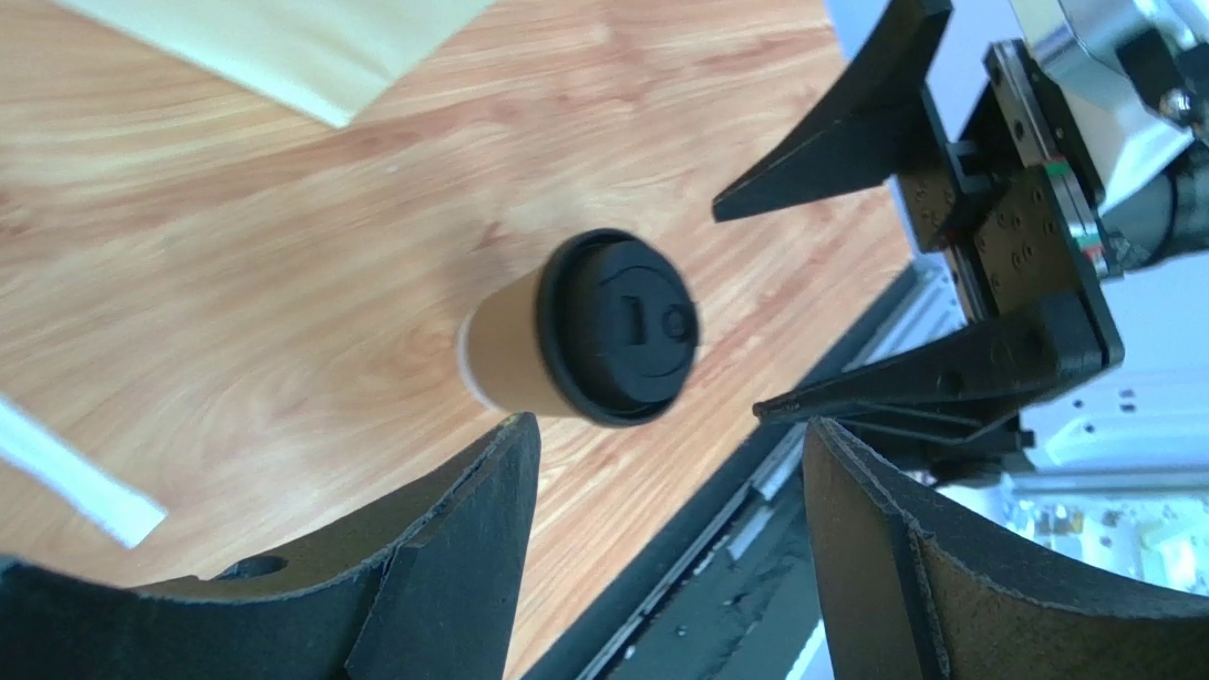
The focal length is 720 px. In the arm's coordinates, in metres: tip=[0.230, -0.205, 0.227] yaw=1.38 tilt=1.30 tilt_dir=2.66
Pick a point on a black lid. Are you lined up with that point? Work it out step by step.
Black lid: pixel (617, 318)
Going straight down, the gripper lands at: (294, 495)
Gap right in the image: about 0.080 m
Gap up in the image: about 0.072 m
Image right, in the arm's axes = (cos(yaw), sin(yaw)) = (cos(1.38), sin(1.38)) = (0.190, 0.982)
Image up, in the arm's axes = (-sin(yaw), cos(yaw)) = (-0.982, 0.190)
Move = gap right * image right + gap up * image up = 0.080 * (0.190, 0.982) + 0.072 * (-0.982, 0.190) = (-0.056, 0.092) m
Target = tip + move = (0.230, -0.205) + (-0.056, 0.092) = (0.174, -0.113) m
Distance to move = sqrt((-0.056)^2 + 0.092^2) = 0.108 m
Lined up (within 0.02 m)? 0.108 >= 0.02, so no
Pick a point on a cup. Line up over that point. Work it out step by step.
Cup: pixel (578, 340)
Going straight down, the gripper lands at: (294, 495)
Gap right in the image: about 0.067 m
Gap up in the image: about 0.062 m
Image right, in the arm's axes = (cos(yaw), sin(yaw)) = (cos(1.38), sin(1.38)) = (0.190, 0.982)
Image up, in the arm's axes = (-sin(yaw), cos(yaw)) = (-0.982, 0.190)
Move = gap right * image right + gap up * image up = 0.067 * (0.190, 0.982) + 0.062 * (-0.982, 0.190) = (-0.048, 0.078) m
Target = tip + move = (0.230, -0.205) + (-0.048, 0.078) = (0.182, -0.127) m
Distance to move = sqrt((-0.048)^2 + 0.078^2) = 0.092 m
Lined up already (within 0.02 m)? 0.092 >= 0.02, so no
